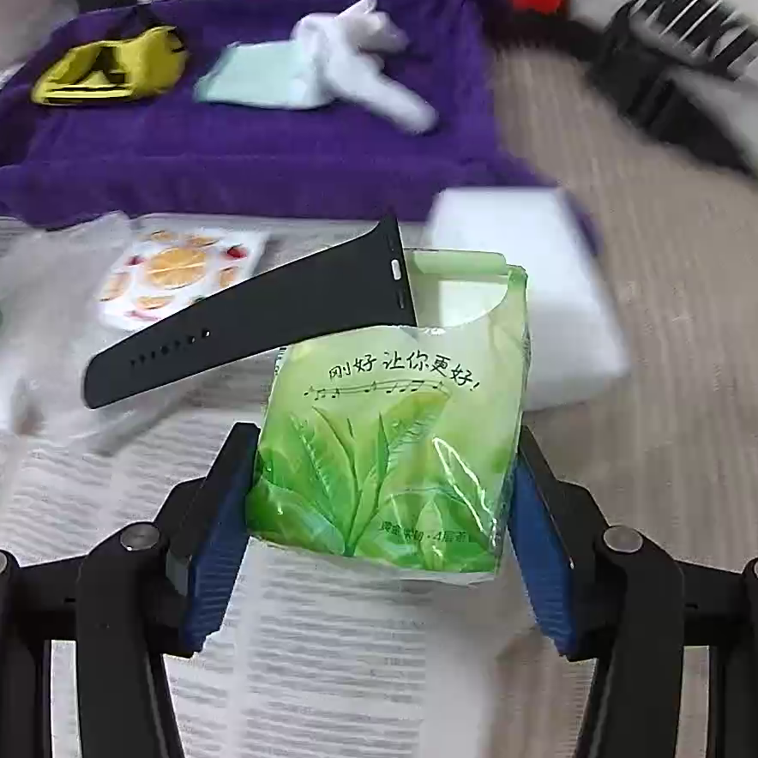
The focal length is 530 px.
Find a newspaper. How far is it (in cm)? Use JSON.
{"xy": [344, 700], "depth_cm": 12.3}
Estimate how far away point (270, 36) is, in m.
0.34
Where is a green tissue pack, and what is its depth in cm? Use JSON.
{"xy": [387, 444], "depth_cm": 10.1}
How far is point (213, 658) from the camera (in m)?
0.13
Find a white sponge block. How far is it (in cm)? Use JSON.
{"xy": [525, 224], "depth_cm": 18.9}
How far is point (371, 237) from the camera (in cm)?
12.5
